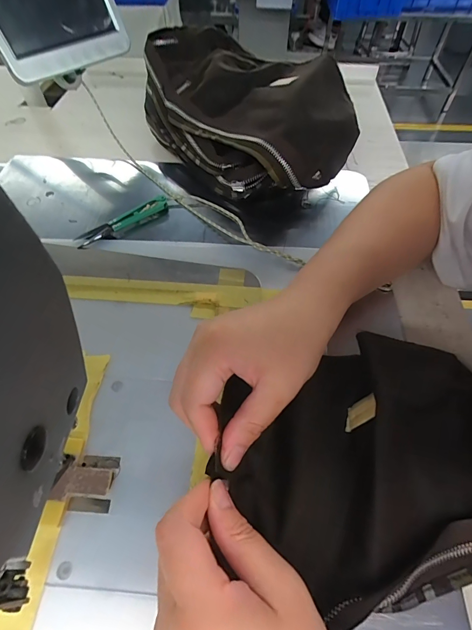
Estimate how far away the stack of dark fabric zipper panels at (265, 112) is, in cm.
41.3
